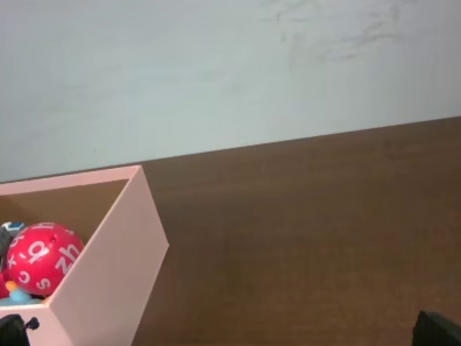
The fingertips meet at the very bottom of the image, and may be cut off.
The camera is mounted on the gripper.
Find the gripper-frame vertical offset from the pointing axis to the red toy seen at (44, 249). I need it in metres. 0.097 metres down
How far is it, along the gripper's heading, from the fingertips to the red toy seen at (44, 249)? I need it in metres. 0.191 metres
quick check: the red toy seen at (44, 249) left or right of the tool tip left
